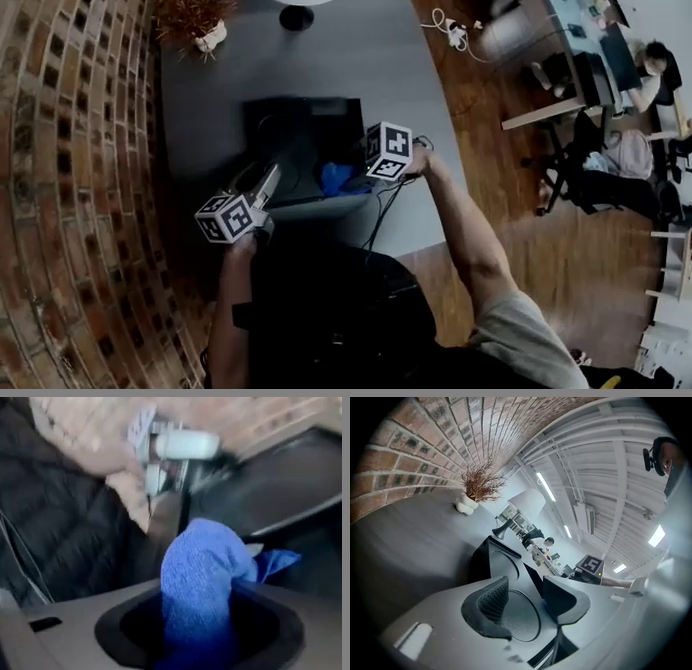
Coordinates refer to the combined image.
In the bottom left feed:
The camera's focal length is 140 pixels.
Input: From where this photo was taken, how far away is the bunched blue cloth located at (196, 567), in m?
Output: Depth: 0.087 metres.
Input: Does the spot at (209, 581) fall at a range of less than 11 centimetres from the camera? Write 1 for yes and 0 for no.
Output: 1
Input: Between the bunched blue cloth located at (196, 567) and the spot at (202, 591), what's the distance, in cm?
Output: About 1.6 centimetres, straight-line.
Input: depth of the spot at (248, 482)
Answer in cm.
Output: 14.7 centimetres, roughly.
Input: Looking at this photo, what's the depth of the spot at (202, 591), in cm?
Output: 8.5 centimetres.
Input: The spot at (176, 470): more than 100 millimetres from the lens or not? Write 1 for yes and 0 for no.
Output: 1
